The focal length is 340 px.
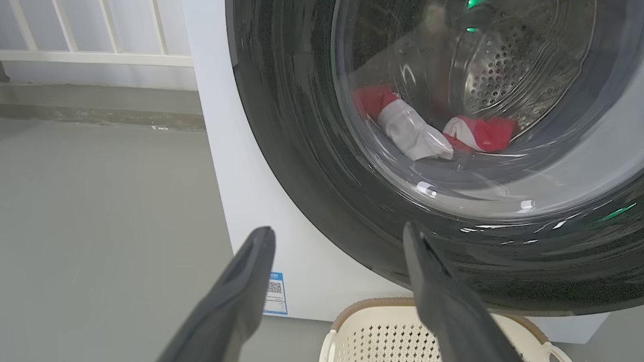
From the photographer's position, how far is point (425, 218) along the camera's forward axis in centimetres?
35.1

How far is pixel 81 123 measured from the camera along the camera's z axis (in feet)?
3.60

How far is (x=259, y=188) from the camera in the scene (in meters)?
0.39

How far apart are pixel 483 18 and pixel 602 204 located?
224 mm

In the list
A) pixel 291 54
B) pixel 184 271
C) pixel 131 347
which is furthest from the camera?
pixel 184 271

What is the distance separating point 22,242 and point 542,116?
0.91 m

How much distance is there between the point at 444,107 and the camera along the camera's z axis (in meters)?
0.40

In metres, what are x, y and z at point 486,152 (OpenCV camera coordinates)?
(0.198, -0.035, 0.390)

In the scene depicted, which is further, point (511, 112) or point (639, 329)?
point (639, 329)

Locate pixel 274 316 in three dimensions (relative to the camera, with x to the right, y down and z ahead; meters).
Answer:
(-0.078, 0.224, 0.563)

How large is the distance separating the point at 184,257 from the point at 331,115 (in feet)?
1.56

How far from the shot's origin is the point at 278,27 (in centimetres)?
27.5

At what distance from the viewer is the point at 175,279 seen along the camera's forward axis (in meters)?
0.62

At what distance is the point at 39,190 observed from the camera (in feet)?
2.66

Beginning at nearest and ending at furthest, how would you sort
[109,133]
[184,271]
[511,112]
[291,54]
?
[291,54]
[511,112]
[184,271]
[109,133]

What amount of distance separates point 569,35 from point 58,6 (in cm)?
123.4

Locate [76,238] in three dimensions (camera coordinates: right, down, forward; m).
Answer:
(-0.485, 0.114, 0.689)

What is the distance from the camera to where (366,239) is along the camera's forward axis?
1.182 ft

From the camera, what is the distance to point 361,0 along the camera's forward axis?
306 mm

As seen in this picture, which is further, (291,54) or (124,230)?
(124,230)

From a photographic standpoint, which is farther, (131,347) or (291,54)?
(131,347)

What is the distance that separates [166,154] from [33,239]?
1.174 ft

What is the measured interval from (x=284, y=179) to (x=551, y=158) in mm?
293
